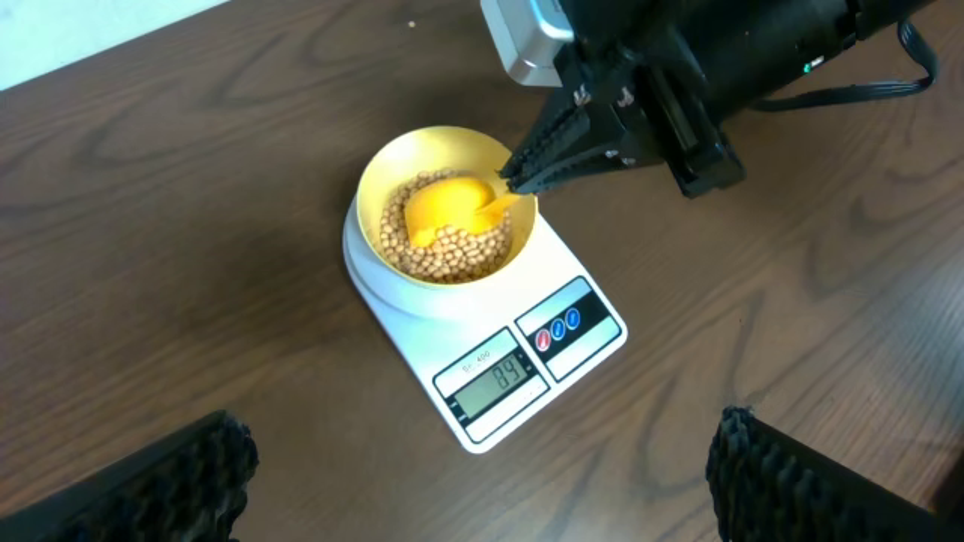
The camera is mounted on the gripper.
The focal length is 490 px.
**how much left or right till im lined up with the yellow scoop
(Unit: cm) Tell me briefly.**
From here, 1.7 cm left.

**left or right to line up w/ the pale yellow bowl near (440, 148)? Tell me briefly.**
Left, judging by the image.

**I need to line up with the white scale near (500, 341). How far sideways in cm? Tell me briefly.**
Close to 1.1 cm right.

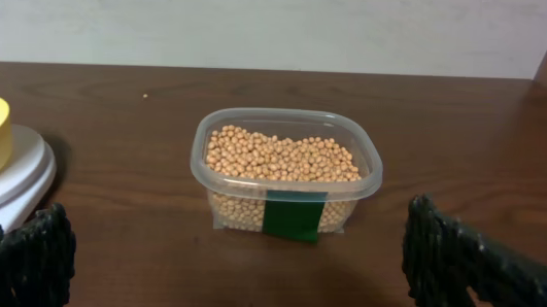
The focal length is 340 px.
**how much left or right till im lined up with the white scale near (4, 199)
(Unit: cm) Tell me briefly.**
From here, 19.8 cm left.

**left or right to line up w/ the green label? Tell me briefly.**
Right, judging by the image.

